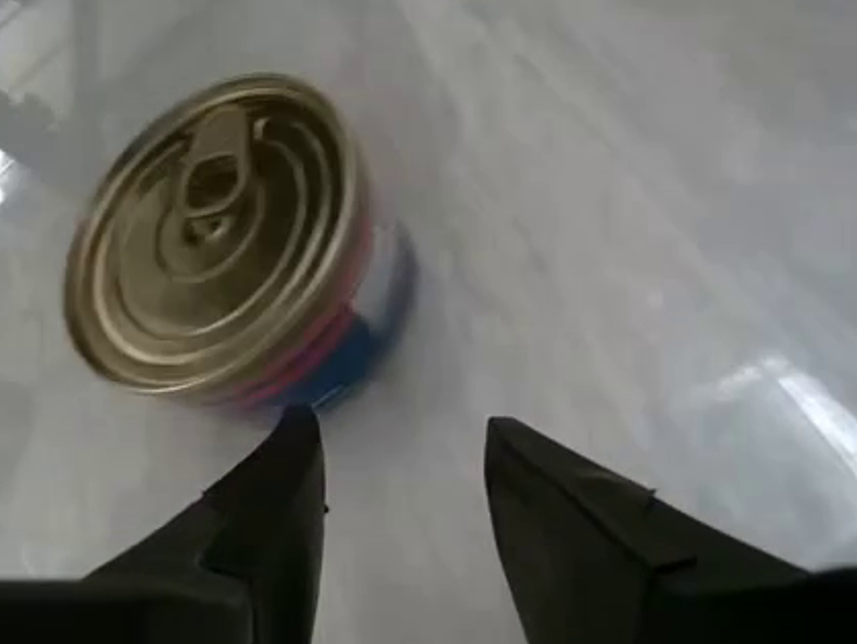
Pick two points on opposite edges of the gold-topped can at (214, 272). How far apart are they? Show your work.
Real size: about 7.8 cm
Endpoints: (76, 346), (366, 192)
Size in the image = sqrt((366 - 76)^2 + (346 - 192)^2) = 328 px
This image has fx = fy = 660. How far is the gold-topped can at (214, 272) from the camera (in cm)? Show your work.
Distance = focal length * real size / size in the image = 660 * 7.8 / 328 = 15.7 cm
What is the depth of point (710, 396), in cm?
12.9
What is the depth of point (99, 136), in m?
0.273
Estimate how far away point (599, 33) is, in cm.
17.5
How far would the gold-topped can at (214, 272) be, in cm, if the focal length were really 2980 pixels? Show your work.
Distance = focal length * real size / size in the image = 2980 * 7.8 / 328 = 70.9 cm
